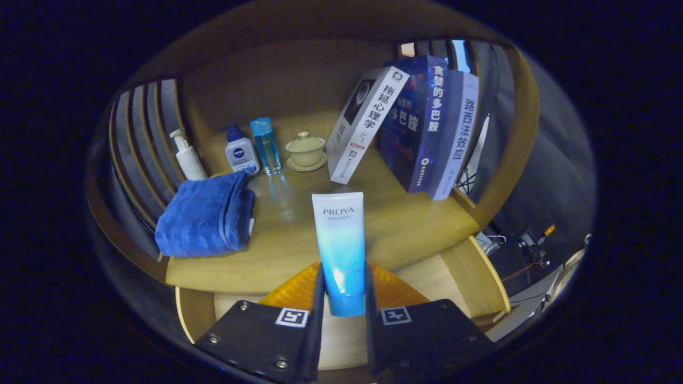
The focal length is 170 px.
> Which is farther out, the tube near (338, 207) or the saucer near (292, 166)?
the saucer
> How wide do my fingers need to spread to hold the tube near (338, 207)? Roughly is fine. Spell it out.
three centimetres
